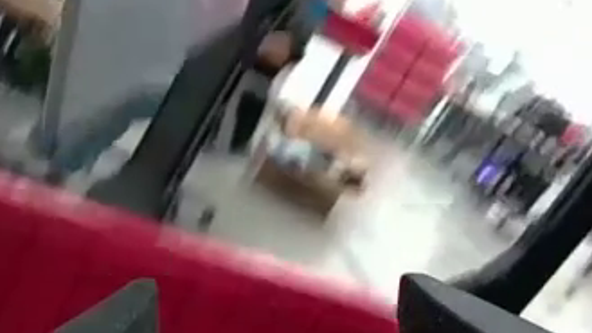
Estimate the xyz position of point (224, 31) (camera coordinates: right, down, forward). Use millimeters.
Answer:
(-54, -99, 433)

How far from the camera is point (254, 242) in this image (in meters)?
2.75

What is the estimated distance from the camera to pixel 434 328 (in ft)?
0.30

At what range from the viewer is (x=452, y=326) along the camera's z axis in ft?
0.28

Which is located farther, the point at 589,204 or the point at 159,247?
the point at 589,204

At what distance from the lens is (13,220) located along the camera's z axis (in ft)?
0.89

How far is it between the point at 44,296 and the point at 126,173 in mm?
163

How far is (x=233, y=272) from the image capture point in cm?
33.7

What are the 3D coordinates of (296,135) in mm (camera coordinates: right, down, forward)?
(-13, -182, 3577)

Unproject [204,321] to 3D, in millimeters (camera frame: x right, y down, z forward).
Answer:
(-56, 93, 342)

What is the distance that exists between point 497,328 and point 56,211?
0.816 feet

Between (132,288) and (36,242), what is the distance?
0.21m

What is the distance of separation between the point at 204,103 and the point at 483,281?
32.2 cm

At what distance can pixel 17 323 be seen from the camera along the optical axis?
0.952ft

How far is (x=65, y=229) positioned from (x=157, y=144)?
0.17 m

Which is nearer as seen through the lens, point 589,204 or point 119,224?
point 119,224

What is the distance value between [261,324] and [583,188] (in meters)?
0.35

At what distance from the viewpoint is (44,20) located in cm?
155.9

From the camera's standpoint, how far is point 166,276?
12.57 inches

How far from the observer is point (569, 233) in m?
0.56
